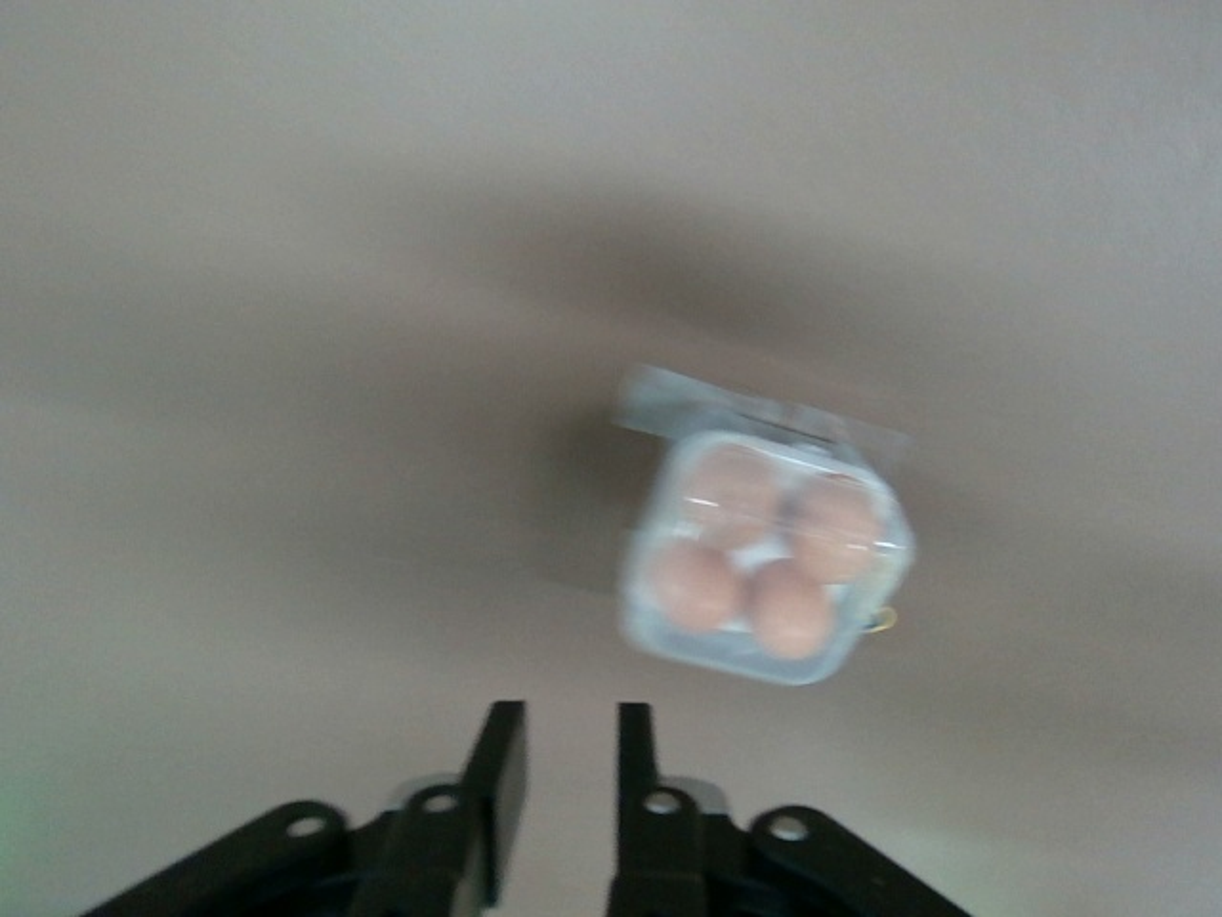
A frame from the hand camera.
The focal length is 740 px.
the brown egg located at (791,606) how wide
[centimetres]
The brown egg located at (791,606): about 3.5 centimetres.
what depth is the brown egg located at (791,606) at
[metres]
Approximately 0.320 metres.
